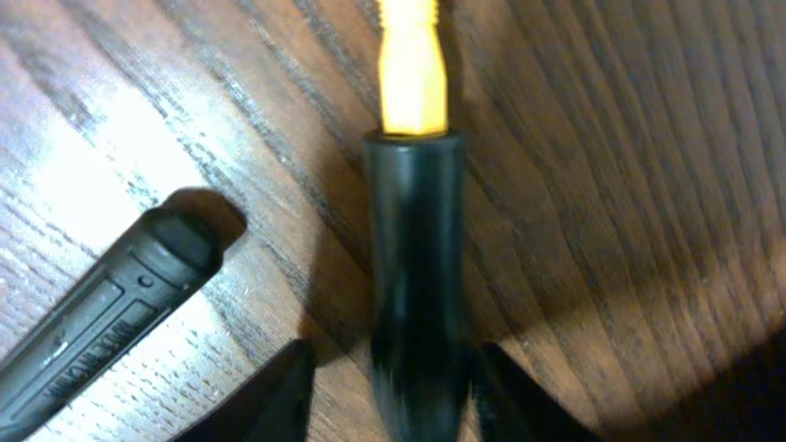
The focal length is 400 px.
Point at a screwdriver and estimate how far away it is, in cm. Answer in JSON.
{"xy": [415, 149], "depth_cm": 6.7}
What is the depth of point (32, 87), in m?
0.070
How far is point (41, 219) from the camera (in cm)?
7.9
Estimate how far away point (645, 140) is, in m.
0.087
